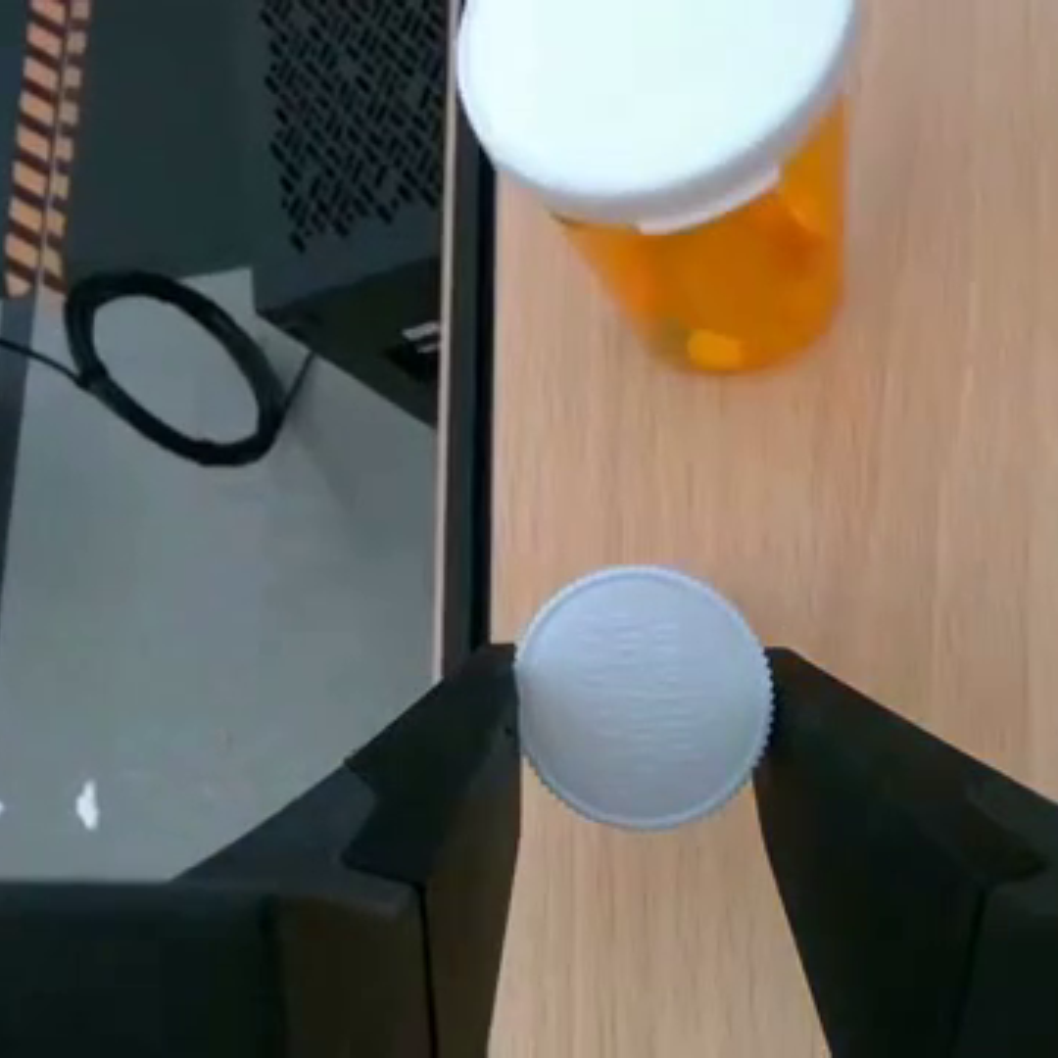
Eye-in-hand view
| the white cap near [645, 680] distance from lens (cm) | 9 |
